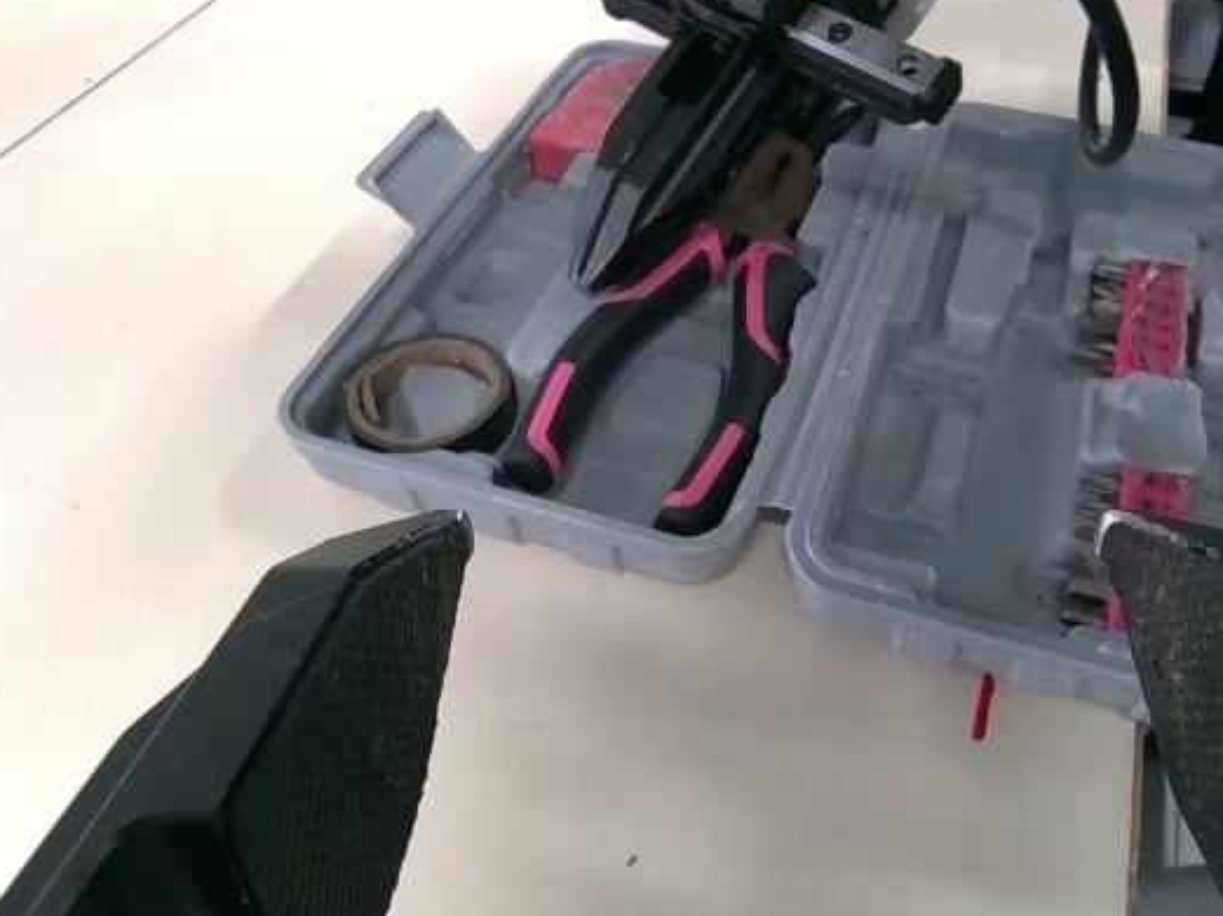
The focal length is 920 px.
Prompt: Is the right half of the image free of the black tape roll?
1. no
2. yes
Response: 2.

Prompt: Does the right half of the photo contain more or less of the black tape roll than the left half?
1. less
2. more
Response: 1.

